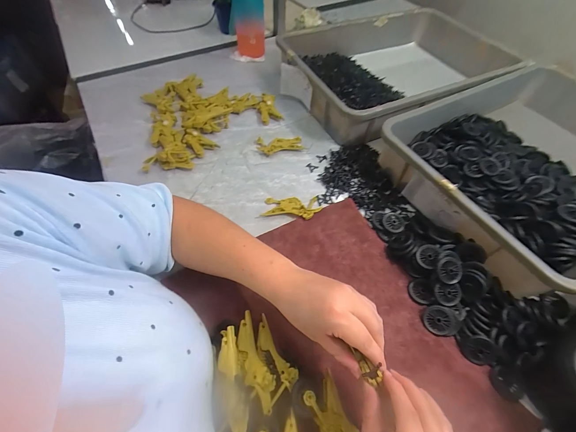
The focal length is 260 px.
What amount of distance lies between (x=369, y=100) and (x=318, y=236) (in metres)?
0.407

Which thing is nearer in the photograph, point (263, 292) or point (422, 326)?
point (263, 292)

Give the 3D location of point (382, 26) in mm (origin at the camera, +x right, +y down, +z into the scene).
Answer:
(277, -558, 774)

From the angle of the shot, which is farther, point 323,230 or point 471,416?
point 323,230

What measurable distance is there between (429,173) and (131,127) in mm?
639

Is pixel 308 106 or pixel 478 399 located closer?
pixel 478 399

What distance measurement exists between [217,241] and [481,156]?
0.516 meters

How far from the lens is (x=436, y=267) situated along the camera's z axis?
0.376 meters

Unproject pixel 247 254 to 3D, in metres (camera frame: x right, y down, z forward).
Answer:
(-0.047, 0.045, 0.303)

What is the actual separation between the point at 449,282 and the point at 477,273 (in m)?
0.039

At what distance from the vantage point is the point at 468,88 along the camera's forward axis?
54.6 cm

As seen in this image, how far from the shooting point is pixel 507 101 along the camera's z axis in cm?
65.5

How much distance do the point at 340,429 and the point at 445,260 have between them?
9.98 inches

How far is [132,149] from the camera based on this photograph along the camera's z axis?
1.894 feet

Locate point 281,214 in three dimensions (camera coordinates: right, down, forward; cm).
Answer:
(-1.1, -0.2, 46.9)

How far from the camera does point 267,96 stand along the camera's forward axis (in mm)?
640

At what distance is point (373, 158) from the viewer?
54.6cm

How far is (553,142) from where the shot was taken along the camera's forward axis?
0.580 meters

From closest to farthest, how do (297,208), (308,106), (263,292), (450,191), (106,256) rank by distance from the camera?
(106,256) < (263,292) < (450,191) < (297,208) < (308,106)

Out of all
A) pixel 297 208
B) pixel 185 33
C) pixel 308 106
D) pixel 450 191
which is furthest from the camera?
pixel 185 33

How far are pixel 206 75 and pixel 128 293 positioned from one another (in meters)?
0.765

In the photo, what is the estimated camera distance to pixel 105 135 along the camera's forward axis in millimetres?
604

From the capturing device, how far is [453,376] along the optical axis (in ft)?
1.099
